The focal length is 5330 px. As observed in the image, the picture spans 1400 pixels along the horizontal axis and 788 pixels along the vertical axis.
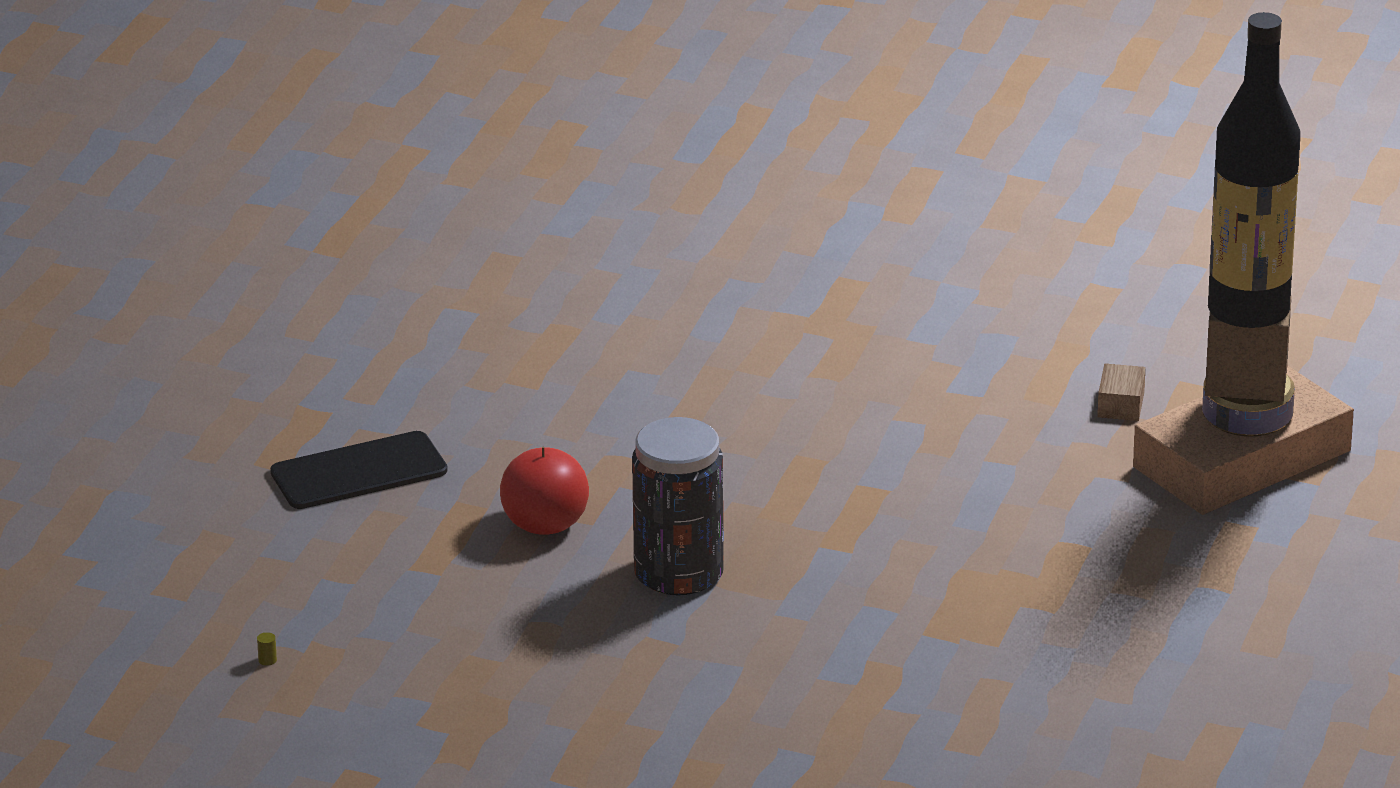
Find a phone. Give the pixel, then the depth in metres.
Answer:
(358,469), 5.000 metres

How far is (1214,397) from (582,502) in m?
0.598

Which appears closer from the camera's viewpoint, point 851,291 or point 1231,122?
point 1231,122

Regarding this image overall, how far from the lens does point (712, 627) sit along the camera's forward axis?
4795 millimetres

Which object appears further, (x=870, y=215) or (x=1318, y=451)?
(x=870, y=215)

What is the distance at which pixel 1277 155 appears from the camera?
4.804 m

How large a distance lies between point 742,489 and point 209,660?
548mm

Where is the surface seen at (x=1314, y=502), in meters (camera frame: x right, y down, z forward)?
(0.571, 0.101, 4.956)

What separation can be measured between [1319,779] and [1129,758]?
0.165 metres

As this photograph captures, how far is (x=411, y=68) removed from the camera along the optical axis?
5661 millimetres

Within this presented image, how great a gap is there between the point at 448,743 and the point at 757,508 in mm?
454

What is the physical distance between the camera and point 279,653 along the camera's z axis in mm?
4766

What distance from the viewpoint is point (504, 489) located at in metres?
4.896

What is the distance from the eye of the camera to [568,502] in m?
4.882

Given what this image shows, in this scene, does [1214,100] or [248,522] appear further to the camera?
[1214,100]

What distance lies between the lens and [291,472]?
499.7 centimetres

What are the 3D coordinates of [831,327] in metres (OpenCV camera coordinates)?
(0.129, -0.065, 5.220)

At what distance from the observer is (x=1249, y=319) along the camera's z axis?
4.895m

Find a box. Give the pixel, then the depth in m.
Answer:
(1237, 461), 4.934 m
